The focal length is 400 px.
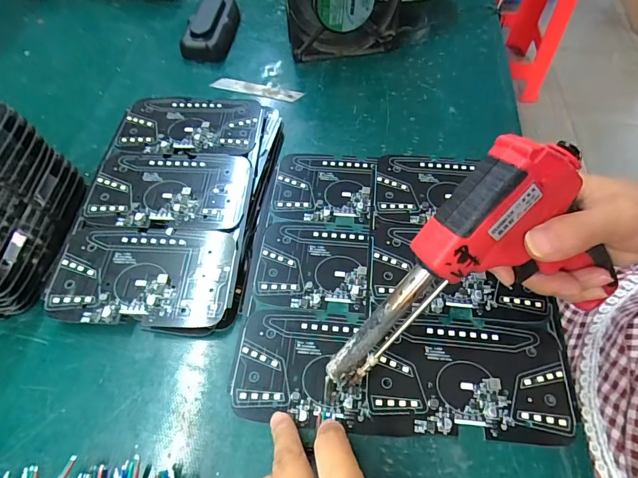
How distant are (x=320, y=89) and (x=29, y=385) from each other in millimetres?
365

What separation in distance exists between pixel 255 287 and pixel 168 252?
71 millimetres

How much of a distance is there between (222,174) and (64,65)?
0.274m

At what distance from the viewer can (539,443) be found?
0.244m

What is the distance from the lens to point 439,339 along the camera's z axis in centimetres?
28.2

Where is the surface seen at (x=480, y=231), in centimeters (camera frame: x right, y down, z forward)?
(8.2, -0.4, 20.3)

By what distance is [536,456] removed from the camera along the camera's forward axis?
0.791ft

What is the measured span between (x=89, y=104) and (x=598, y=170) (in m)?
1.670

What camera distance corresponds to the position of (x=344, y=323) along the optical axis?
0.953ft

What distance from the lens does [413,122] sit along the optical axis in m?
0.404

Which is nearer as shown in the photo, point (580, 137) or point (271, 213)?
point (271, 213)

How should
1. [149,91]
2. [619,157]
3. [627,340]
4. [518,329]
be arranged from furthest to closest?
[619,157], [149,91], [627,340], [518,329]

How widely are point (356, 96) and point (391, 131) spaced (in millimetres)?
63

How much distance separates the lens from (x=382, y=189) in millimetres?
356

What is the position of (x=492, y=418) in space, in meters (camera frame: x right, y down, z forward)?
(0.110, 0.113, 0.252)

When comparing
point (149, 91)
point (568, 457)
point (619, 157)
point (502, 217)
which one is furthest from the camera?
point (619, 157)

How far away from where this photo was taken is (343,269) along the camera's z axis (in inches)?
12.34

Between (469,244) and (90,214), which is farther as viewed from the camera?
(90,214)

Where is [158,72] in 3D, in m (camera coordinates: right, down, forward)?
(-0.182, -0.189, 0.453)

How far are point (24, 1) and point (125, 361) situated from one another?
0.528 metres

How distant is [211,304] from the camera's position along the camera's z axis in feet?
0.931

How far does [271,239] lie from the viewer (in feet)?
1.085
